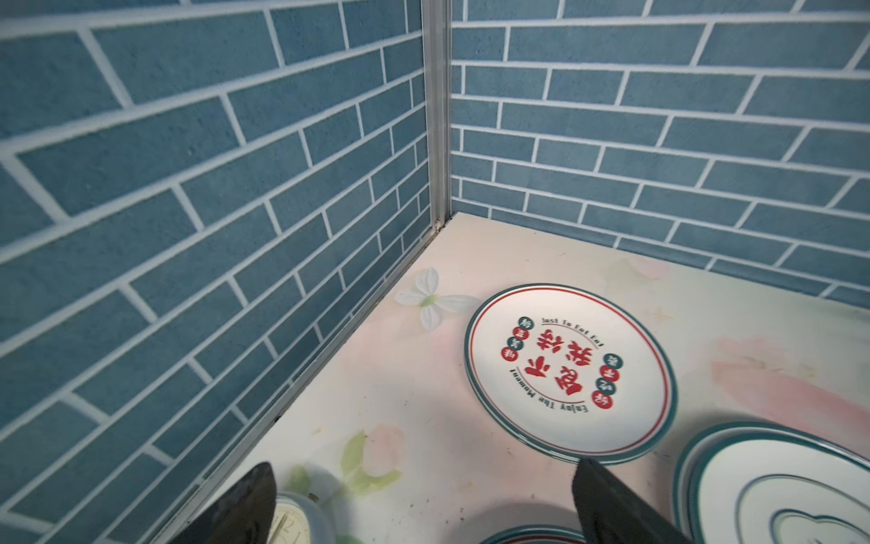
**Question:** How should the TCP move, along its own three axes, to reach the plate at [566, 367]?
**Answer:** right: 15.7cm, down: 12.1cm, forward: 19.6cm

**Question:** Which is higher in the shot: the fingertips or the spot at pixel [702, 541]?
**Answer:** the fingertips

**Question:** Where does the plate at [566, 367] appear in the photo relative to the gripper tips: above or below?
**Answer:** above

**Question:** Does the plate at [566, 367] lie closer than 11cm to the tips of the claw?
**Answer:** no

